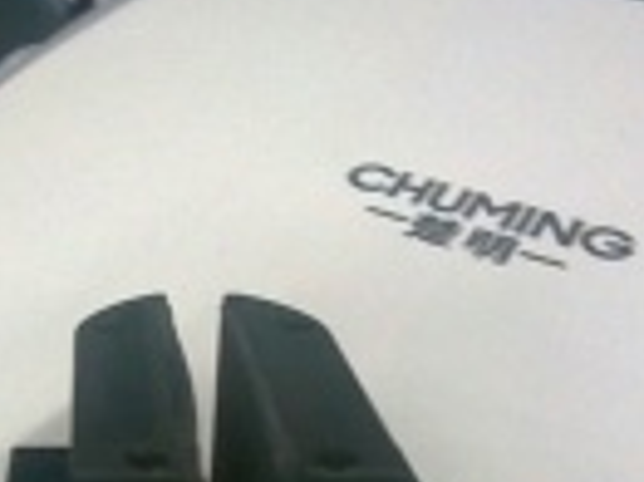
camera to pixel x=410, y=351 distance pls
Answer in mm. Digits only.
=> 132
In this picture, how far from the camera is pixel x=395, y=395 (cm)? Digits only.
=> 13
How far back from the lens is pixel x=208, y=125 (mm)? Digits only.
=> 176
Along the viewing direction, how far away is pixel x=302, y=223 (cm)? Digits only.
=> 16
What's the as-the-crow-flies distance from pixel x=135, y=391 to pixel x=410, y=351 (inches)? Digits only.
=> 2
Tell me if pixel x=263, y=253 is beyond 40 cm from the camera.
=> No
